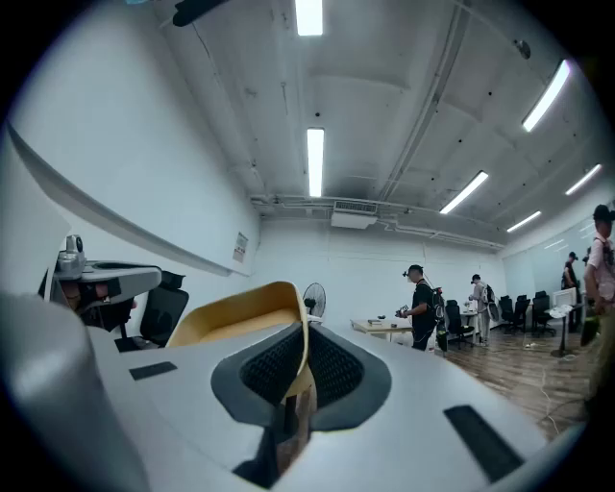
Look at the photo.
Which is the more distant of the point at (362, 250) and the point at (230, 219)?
The point at (362, 250)
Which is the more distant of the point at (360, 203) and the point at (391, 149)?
The point at (360, 203)
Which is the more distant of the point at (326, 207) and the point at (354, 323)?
The point at (326, 207)
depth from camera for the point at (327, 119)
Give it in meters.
1.61 m
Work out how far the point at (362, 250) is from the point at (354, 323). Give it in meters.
1.67 m
